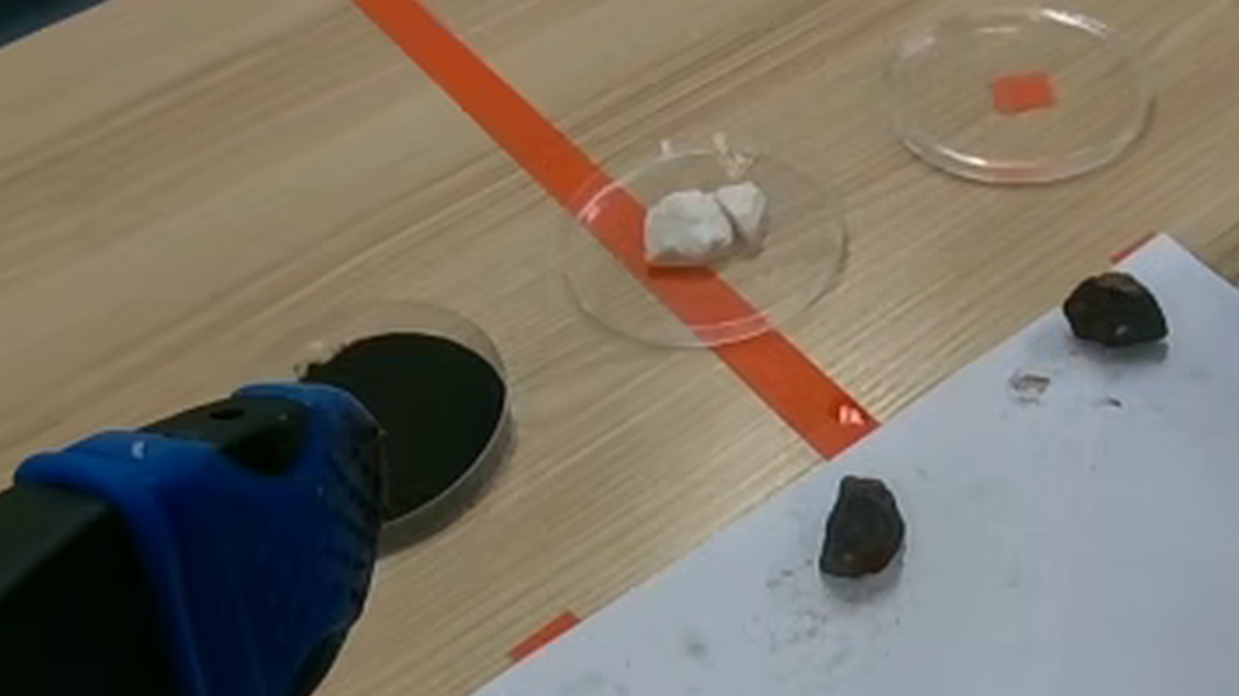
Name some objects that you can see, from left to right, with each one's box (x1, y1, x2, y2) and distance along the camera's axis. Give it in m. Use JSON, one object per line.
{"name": "clear petri dish", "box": [266, 301, 511, 553], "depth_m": 0.416}
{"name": "clear petri dish", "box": [564, 133, 847, 346], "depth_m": 0.442}
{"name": "white chunk", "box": [644, 189, 735, 266], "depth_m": 0.437}
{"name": "white chunk", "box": [714, 182, 766, 248], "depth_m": 0.444}
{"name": "dark rock", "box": [819, 476, 906, 581], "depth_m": 0.356}
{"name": "clear petri dish", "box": [889, 7, 1152, 185], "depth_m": 0.483}
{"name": "dark rock", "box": [1064, 273, 1169, 350], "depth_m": 0.398}

